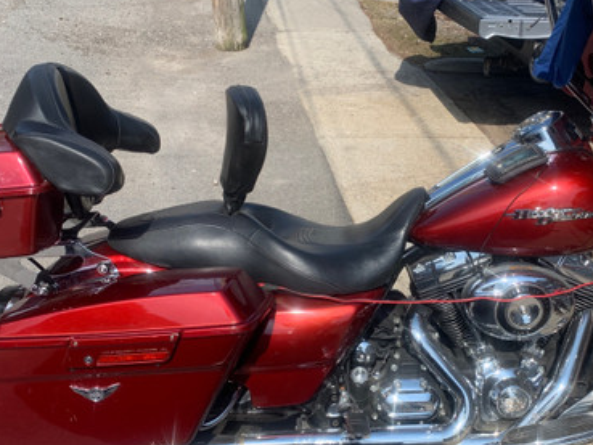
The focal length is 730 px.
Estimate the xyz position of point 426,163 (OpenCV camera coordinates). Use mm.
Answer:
(922, -421, 5156)

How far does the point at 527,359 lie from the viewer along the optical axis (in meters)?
2.35

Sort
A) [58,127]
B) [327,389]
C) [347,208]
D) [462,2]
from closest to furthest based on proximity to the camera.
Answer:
[58,127] → [327,389] → [347,208] → [462,2]

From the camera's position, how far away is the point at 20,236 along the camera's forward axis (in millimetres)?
1995

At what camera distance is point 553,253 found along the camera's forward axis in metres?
2.23

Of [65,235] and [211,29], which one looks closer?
[65,235]

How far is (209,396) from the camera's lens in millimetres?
2134

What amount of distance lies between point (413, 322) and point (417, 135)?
3492 mm

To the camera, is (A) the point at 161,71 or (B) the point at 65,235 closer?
(B) the point at 65,235

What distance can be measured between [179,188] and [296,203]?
2.48 feet

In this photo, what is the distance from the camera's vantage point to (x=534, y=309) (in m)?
2.23

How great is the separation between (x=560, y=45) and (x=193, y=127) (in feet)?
12.4

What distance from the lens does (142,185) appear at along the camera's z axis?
15.7 feet

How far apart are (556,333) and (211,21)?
695cm

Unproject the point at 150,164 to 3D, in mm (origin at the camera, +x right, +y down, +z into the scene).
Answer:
(-973, -384, 5110)

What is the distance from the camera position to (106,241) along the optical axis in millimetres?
2277

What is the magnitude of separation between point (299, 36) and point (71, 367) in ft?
21.8

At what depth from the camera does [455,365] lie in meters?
2.32

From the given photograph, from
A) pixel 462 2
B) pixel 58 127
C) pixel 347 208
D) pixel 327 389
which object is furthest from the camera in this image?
pixel 462 2

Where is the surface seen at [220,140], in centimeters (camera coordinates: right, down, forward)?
(-55, -60, 553)

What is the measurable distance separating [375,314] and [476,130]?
3736 millimetres

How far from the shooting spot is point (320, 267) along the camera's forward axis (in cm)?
218
